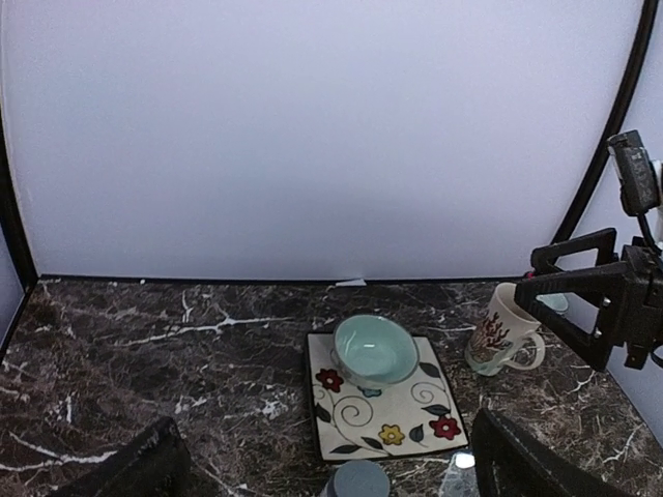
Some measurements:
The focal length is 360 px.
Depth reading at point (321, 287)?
644 mm.
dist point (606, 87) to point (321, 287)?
789 mm.
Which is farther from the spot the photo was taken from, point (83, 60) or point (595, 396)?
Point (595, 396).
